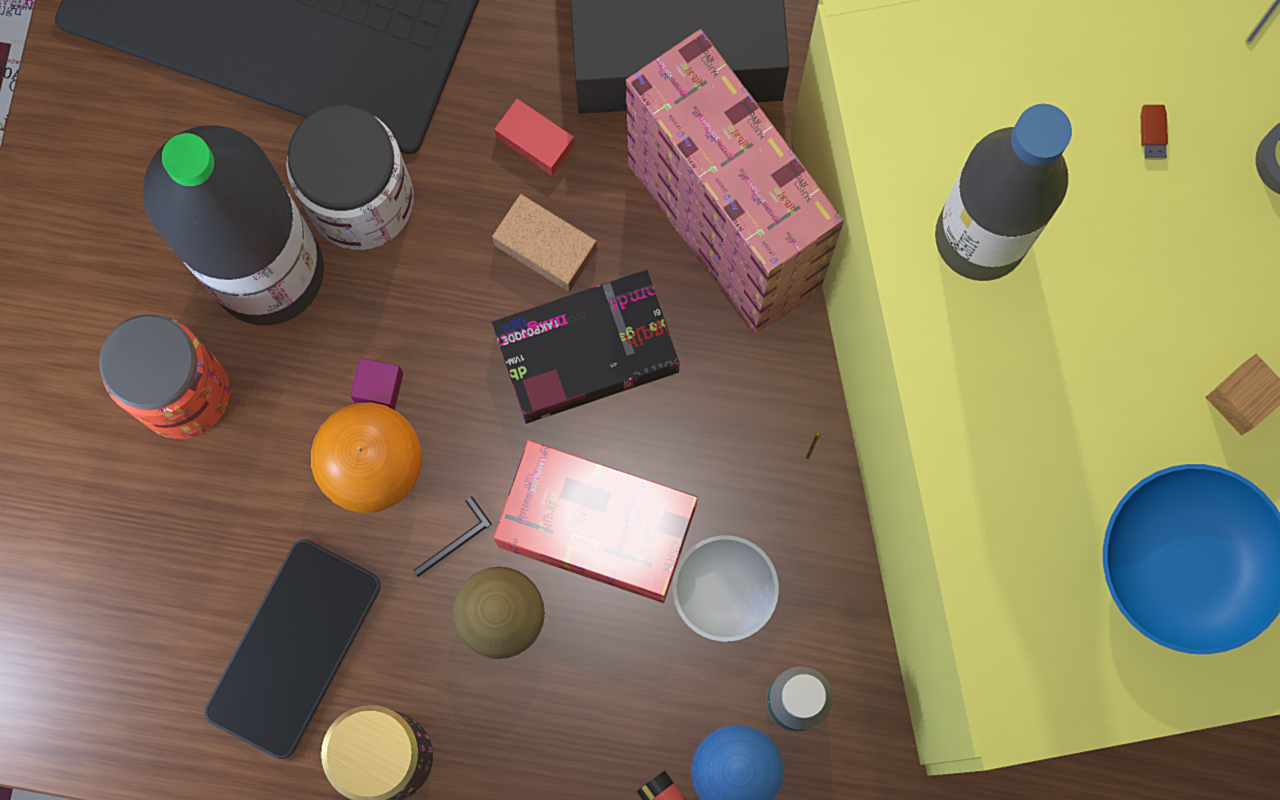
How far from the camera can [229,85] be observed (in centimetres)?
176.5

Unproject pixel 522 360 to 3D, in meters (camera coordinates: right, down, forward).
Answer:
(-0.087, -0.029, 1.697)

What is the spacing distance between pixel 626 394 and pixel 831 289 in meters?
0.175

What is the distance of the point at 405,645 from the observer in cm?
170.2

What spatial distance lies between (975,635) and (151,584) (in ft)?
2.109

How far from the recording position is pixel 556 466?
1.662 meters

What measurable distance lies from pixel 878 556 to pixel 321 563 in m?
0.414

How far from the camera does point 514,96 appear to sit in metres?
1.775

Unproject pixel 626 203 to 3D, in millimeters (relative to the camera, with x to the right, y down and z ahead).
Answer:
(-10, -151, 1760)

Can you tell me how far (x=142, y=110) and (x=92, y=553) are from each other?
0.344m

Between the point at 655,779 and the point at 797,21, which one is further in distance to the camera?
the point at 797,21

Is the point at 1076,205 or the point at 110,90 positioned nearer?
the point at 1076,205

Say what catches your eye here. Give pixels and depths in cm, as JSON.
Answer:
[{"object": "cube", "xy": [377, 383], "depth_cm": 170.5}, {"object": "jar", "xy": [164, 376], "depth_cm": 160.6}]

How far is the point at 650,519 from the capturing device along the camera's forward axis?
1.656 m

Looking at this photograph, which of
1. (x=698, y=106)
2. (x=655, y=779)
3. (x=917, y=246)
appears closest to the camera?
(x=917, y=246)

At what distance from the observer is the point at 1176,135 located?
1470 millimetres

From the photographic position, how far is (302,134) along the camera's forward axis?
64.68 inches

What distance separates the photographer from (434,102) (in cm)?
176.3
